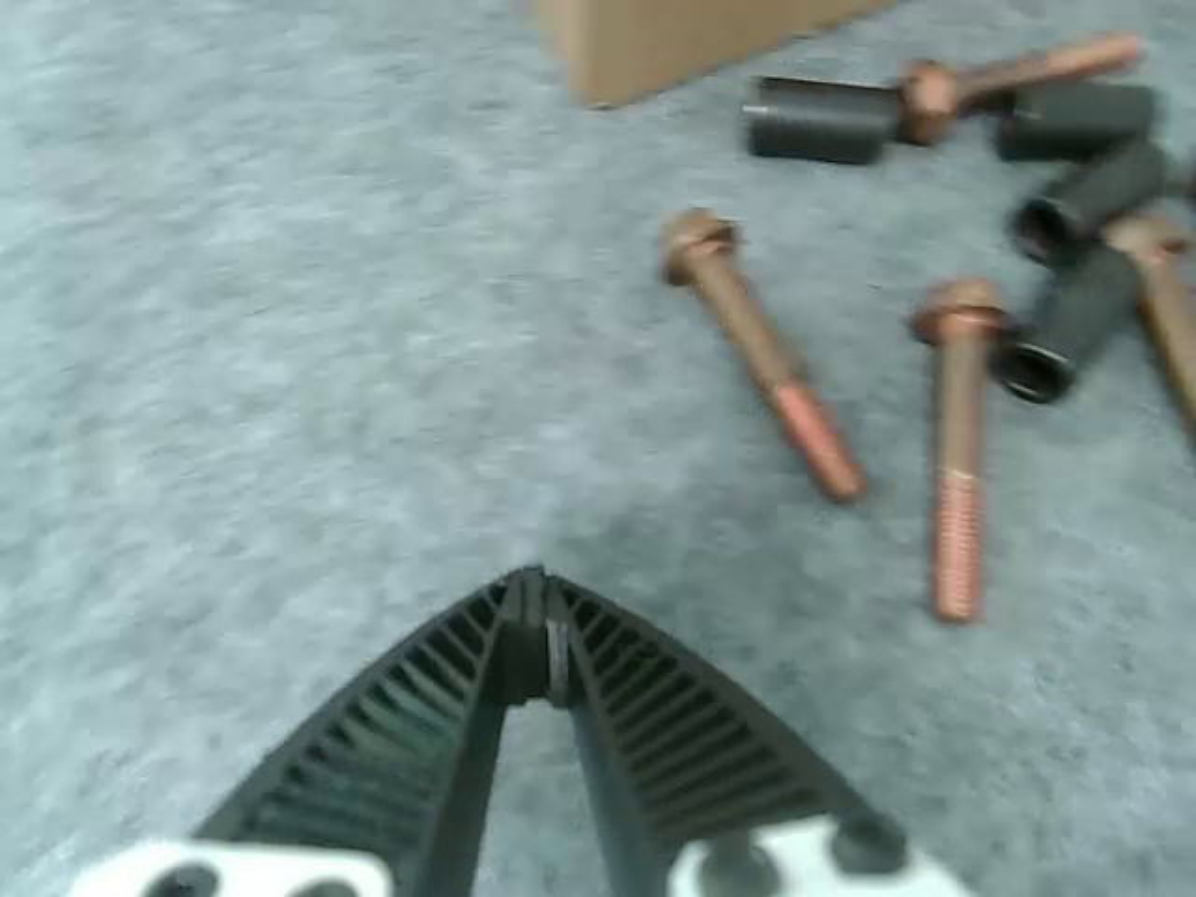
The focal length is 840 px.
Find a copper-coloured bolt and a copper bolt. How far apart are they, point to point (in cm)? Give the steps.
Copper-coloured bolt: pixel (961, 316), depth ≈ 18.4 cm
Copper bolt: pixel (699, 242), depth ≈ 19.3 cm
Offset in the image plane ≈ 5.9 cm
Depth offset = 19.3 - 18.4 = 0.9 cm
Distance = √(offset in the image plane² + depth offset²) = √(5.9² + 0.9²) = 6.0 cm
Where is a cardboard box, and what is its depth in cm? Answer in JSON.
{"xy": [625, 47], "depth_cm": 21.0}
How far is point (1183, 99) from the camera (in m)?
0.23
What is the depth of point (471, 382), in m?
0.19
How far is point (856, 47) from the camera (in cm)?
23.6
